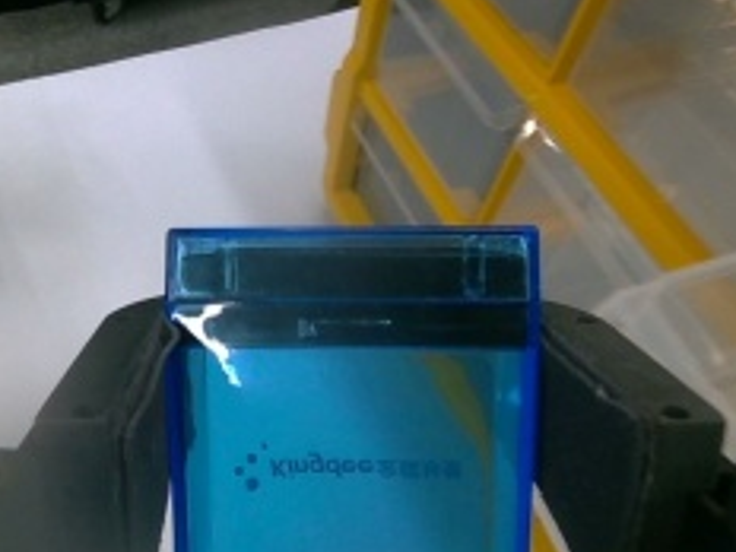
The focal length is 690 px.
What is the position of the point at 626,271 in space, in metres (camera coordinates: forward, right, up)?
(0.257, 0.090, 0.001)

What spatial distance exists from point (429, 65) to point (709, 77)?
15.5cm

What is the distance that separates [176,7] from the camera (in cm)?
172.2

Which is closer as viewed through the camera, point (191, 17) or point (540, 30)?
point (540, 30)

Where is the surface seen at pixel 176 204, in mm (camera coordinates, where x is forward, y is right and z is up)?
(483, -138, 51)

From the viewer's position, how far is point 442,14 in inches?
12.53

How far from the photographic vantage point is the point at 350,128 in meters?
0.436

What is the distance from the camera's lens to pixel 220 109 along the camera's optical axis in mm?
543

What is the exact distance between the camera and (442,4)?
31.7cm

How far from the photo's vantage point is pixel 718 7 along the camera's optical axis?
21.1cm

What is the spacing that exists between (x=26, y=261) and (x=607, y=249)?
1.176 ft

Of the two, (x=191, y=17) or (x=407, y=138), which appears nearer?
(x=407, y=138)

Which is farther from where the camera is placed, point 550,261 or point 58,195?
point 58,195

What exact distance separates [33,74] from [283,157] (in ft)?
4.157

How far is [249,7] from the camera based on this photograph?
5.790ft

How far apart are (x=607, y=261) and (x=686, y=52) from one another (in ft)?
0.242

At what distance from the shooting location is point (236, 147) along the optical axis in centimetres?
52.2
